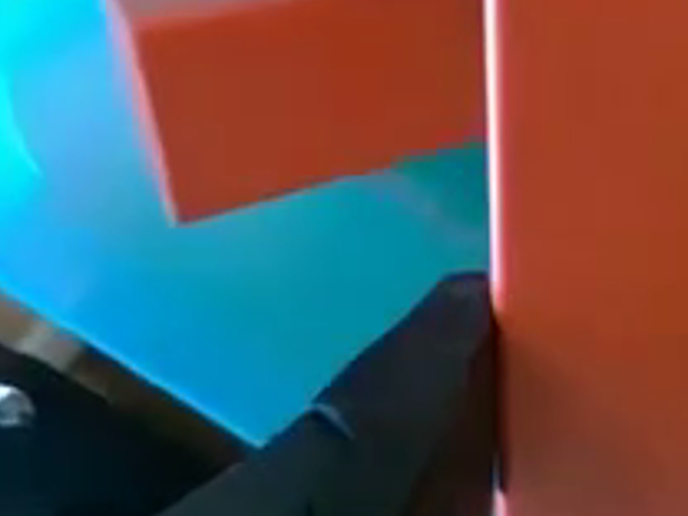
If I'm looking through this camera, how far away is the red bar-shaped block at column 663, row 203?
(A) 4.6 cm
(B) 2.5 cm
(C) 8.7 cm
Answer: C
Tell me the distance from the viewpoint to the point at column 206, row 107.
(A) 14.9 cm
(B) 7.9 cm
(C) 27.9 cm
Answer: A
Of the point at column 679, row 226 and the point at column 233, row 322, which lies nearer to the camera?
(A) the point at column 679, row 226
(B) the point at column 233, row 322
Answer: A
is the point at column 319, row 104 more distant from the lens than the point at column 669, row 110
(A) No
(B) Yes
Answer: B
